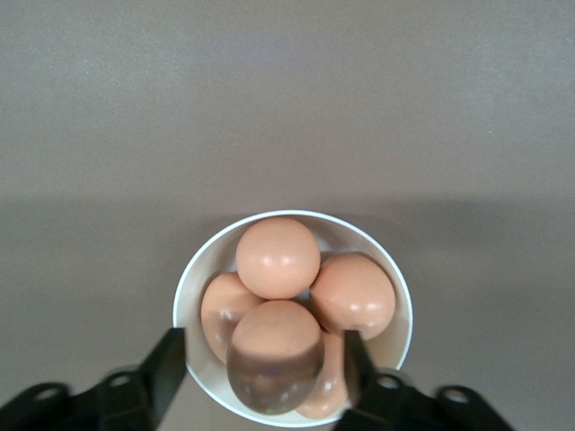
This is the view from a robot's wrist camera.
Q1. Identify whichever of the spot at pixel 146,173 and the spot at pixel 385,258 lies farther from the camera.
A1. the spot at pixel 146,173

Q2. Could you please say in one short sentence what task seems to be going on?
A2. The gripper seems to be reaching for a bowl of eggs.

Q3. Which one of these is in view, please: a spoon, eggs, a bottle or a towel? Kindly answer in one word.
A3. Eggs

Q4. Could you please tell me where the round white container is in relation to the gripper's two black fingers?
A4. It is between the two black gripper fingers.

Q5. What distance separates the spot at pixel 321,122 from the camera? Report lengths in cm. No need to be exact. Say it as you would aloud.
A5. nineteen centimetres

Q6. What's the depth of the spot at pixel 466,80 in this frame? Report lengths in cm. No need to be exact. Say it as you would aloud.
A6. nineteen centimetres

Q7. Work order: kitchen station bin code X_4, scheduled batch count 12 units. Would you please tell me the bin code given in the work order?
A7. X_4

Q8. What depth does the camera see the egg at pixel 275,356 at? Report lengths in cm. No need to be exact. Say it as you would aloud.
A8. fourteen centimetres

